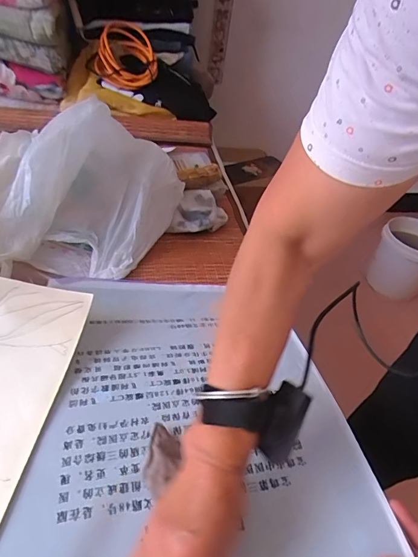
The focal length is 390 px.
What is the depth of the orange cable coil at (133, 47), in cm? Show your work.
Opposite edges: (125, 22), (125, 90)
Physical span ≈ 18.7 cm
Span in pixels = 90 − 22 = 68 px
Depth = focal length × physical span ÷ span in pixels = 390 × 18.7 ÷ 68 = 107.2 cm
